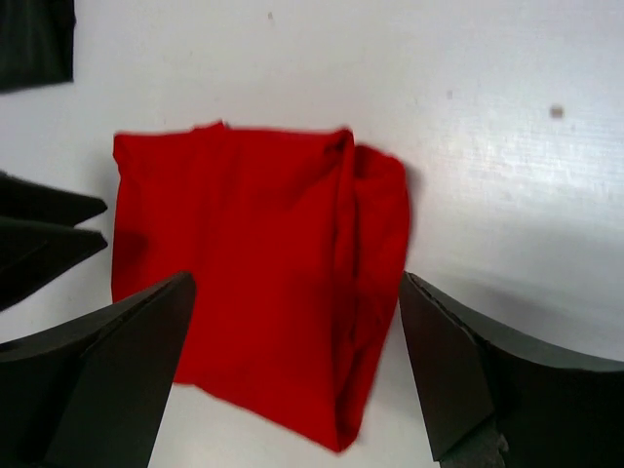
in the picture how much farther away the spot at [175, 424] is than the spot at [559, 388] 31.8 cm.
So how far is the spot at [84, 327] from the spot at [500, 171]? 20.2 cm.
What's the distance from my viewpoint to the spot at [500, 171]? 20.5 cm.
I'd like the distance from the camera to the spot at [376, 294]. 23.6 cm.
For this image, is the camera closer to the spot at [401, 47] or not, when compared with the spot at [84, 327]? No.
